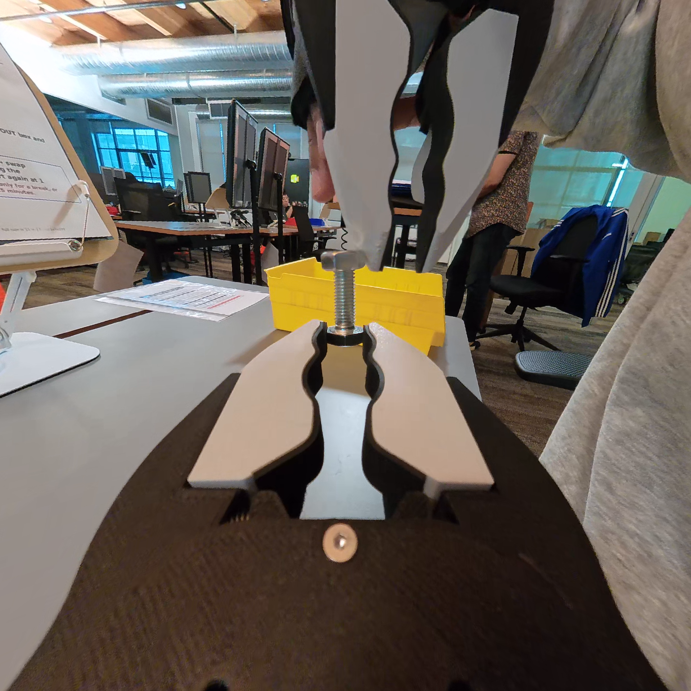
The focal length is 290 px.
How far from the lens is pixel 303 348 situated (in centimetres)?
10.7

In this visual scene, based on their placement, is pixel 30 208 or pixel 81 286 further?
pixel 81 286

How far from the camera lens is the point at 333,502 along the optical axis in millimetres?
215

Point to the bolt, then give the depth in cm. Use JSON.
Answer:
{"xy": [342, 295], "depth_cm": 12.7}

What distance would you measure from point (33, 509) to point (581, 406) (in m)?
0.383

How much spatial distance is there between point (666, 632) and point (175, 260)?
528.1cm

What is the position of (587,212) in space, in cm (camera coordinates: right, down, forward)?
(168.9, -92.7, 202.6)

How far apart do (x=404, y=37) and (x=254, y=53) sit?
230.12 inches

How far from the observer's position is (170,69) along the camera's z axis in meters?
4.631

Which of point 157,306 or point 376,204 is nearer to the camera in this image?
point 376,204

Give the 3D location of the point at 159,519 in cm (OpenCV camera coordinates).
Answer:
(-3.7, 3.4, 5.7)

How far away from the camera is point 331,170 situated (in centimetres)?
11.2

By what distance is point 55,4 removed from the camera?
153.77 inches

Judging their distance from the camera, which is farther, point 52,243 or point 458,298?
point 458,298

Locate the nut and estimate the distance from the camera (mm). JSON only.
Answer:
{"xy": [344, 338], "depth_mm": 128}

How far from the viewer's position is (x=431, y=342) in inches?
17.22

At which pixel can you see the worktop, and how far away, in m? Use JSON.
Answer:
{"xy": [149, 374], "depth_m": 0.352}

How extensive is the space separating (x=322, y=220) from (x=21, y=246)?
4.749 m

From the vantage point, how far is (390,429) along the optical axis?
0.247 ft

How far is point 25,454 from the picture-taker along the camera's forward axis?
231mm
